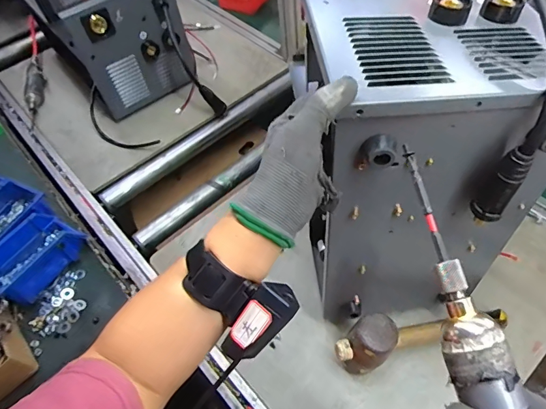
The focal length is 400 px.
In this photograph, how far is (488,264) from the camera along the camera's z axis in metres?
0.546

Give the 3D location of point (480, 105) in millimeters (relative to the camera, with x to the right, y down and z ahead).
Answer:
(172, -82, 328)

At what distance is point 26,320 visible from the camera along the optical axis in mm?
699

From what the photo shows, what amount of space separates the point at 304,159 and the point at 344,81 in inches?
2.63

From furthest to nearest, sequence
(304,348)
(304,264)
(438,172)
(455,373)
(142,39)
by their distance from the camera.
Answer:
(142,39)
(304,264)
(304,348)
(438,172)
(455,373)

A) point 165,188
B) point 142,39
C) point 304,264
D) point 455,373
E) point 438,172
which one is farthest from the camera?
point 165,188

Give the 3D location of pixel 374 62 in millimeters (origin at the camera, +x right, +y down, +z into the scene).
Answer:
(89, -125, 351)

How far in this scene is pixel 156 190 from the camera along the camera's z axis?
40.90 inches

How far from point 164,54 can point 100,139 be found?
0.821 ft

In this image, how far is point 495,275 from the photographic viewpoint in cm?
69.6

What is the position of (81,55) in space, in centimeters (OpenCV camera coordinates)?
(-39.8, -31.1, 85.5)

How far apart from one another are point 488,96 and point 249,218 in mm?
218

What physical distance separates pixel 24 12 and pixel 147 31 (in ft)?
2.164

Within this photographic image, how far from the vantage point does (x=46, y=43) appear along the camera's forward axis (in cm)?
123.3

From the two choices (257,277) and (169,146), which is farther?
(169,146)

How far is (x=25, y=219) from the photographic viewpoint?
29.22 inches

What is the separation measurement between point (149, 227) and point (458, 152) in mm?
627

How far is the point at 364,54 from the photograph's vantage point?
36.0 cm

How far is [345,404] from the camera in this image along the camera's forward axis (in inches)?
23.63

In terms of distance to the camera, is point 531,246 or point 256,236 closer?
point 256,236

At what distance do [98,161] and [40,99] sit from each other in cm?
28.1

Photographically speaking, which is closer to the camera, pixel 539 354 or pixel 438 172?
pixel 438 172

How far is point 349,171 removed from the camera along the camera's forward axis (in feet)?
1.272
